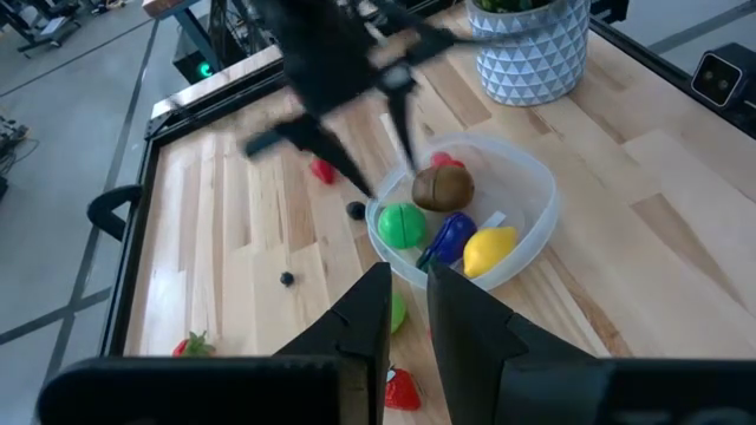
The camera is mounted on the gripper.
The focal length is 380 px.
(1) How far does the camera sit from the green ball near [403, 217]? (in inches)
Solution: 14.8 in
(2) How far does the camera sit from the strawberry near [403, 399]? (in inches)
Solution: 12.3 in
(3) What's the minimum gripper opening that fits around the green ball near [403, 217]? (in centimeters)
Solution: 4.6 cm
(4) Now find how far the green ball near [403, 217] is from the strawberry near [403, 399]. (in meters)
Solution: 0.162 m
